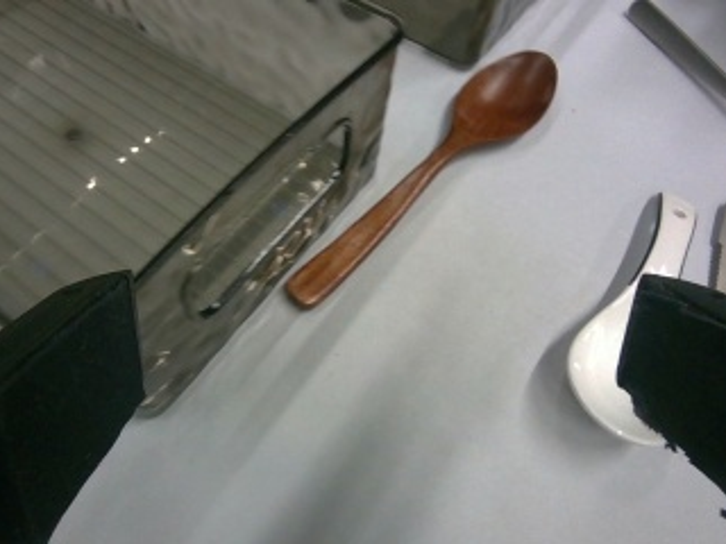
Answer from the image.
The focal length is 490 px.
Looking through the camera, the wooden spoon located at column 420, row 180 is about 22.5 cm away.
Subtracting the depth of the white ceramic spoon located at column 597, row 361 from that of pixel column 532, row 171 gives 5.5 cm.
The camera sees pixel column 507, row 78 at a depth of 25.1 cm.
Of pixel column 53, row 46 and pixel column 62, row 343, the one in front from the camera's view is pixel column 62, row 343.
The picture puts pixel column 454, row 472 at a depth of 17.5 cm.
In the real scene, the wooden spoon located at column 420, row 180 and the white ceramic spoon located at column 597, row 361 are separated by 10.4 cm, point to point.
The estimated distance from pixel column 53, row 46 to pixel column 507, row 78 is 24.3 cm.
